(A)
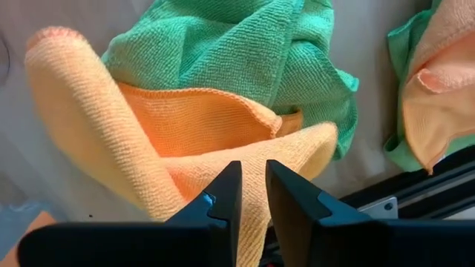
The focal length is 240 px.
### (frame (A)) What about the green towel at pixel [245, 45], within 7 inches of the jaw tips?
Yes.

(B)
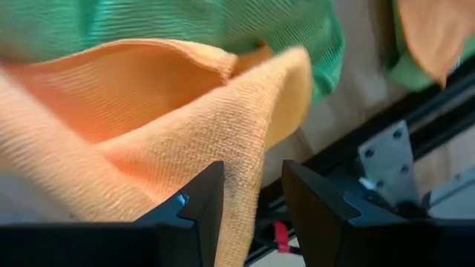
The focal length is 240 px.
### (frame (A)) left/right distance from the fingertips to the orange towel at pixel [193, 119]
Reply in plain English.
Centering the tool tip on the orange towel at pixel [193, 119] calls for a sideways translation of 1.5 inches left.

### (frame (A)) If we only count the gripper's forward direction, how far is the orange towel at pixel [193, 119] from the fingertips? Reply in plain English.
The orange towel at pixel [193, 119] lies ahead of the gripper tips, along the gripper axis, by 2.0 inches.

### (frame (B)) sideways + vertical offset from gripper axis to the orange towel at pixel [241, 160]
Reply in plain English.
The lateral and vertical move bringing the gripper in line with the orange towel at pixel [241, 160] is 0.3 inches left and 0.2 inches up.

